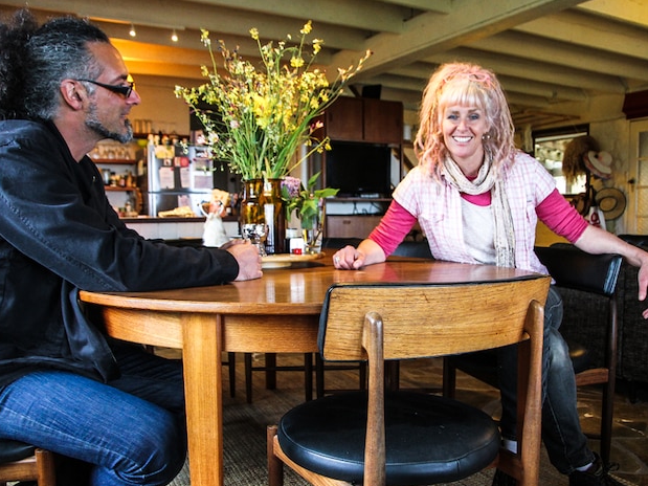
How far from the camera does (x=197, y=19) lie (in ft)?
18.1

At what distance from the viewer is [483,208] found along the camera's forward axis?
1.92m

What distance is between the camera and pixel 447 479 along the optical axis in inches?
40.7

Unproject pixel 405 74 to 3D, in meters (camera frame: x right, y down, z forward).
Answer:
(1.09, -2.22, 7.64)

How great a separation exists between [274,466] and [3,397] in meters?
0.60

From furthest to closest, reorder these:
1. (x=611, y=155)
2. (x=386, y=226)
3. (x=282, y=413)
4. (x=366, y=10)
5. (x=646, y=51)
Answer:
(x=611, y=155), (x=646, y=51), (x=366, y=10), (x=282, y=413), (x=386, y=226)

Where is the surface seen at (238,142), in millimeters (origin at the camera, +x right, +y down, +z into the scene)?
(-298, -349, 2043)

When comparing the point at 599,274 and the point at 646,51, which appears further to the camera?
the point at 646,51

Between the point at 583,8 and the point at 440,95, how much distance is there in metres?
3.91

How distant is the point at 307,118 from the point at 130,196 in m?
6.58

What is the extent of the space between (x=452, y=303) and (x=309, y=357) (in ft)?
5.45

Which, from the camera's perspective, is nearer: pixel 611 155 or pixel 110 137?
pixel 110 137

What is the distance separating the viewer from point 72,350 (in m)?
1.32

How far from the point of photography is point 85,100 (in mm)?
1469

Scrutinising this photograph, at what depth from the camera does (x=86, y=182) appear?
1.50 metres

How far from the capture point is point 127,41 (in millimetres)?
6418

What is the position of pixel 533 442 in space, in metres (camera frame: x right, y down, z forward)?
(0.44, 0.42, 1.18)

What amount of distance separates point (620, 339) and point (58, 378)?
2.77m

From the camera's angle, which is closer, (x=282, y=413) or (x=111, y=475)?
(x=111, y=475)

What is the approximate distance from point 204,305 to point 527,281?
2.09 feet

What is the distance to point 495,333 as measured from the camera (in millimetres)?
1093

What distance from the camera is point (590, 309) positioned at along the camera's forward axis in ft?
10.3

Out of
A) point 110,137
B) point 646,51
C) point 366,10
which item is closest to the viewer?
point 110,137
